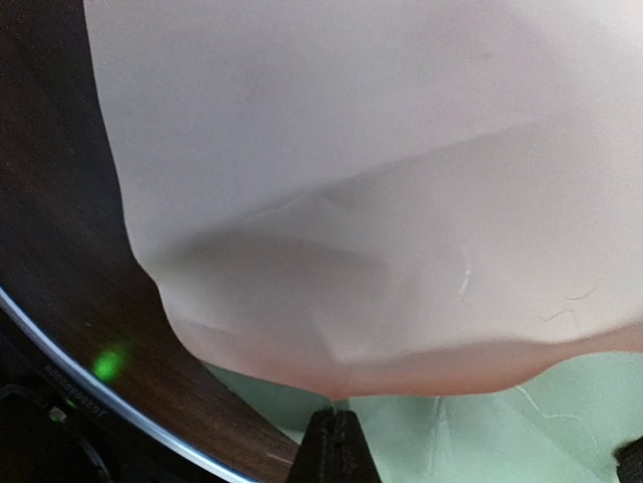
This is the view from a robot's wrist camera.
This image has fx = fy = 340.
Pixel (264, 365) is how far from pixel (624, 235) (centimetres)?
~13.4 centimetres

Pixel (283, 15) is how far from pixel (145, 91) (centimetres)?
~4.7 centimetres

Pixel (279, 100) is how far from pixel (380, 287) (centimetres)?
~6.0 centimetres

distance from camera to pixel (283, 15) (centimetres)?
~7.9 centimetres

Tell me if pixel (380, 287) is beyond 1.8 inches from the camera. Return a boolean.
true

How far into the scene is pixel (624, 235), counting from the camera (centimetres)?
~8.7 centimetres

